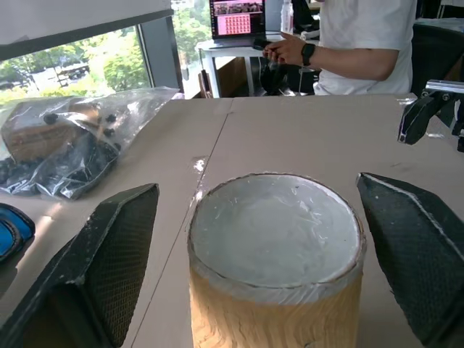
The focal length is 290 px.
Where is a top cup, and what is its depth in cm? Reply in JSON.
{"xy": [275, 254], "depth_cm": 8.5}
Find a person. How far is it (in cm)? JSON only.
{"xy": [362, 35], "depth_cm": 79.7}
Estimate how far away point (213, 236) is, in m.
0.09
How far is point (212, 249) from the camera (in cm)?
8.6
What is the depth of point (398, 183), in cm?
8.3
